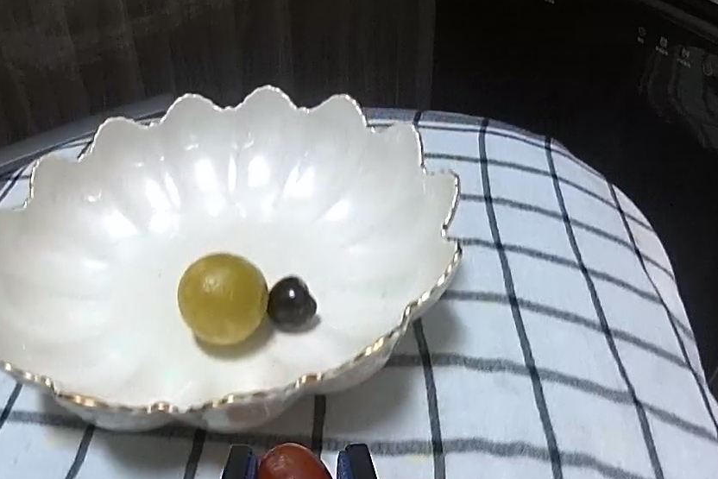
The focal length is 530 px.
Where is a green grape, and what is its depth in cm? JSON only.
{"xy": [224, 293], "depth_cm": 26.3}
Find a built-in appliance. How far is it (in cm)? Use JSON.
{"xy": [694, 75], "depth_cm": 34.9}
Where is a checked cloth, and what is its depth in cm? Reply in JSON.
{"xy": [550, 394], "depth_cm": 25.3}
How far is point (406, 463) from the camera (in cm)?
24.0
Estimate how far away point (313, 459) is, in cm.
11.8
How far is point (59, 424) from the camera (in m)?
0.268
